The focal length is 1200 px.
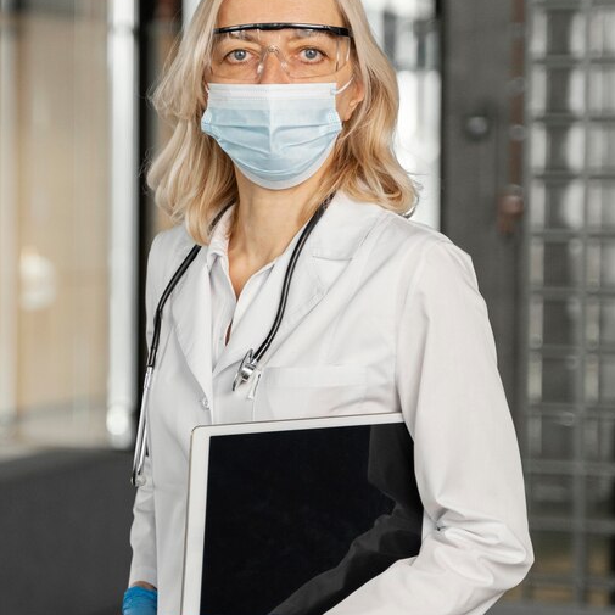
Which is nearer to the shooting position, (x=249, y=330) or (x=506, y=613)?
(x=249, y=330)

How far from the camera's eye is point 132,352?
536cm

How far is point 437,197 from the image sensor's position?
447 cm

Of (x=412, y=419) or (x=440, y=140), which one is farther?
(x=440, y=140)

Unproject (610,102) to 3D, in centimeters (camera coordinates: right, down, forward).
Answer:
(104, -70, 413)

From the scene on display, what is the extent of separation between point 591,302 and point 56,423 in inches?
108

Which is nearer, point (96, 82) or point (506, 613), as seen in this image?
point (506, 613)

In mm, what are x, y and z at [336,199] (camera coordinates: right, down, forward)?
(34, -126, 1399)

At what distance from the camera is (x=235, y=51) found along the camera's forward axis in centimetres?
138

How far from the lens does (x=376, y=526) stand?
127 cm

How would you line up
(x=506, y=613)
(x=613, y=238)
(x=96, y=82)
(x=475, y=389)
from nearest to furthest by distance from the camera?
(x=475, y=389)
(x=506, y=613)
(x=613, y=238)
(x=96, y=82)

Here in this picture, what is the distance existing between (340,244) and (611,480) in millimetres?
3097

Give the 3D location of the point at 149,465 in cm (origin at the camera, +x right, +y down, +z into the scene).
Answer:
(-21, 21, 158)

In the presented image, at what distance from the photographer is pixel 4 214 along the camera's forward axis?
18.5ft

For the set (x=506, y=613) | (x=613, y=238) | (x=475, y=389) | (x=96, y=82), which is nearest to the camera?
(x=475, y=389)

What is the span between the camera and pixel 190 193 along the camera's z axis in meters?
1.58

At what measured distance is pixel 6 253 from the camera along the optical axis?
5639 mm

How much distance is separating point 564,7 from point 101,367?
105 inches

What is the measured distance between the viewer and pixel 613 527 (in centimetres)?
419

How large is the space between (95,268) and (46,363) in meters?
0.55

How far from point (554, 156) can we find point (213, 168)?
282 centimetres

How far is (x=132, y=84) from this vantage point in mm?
5390

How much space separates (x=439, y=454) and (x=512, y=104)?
3210mm
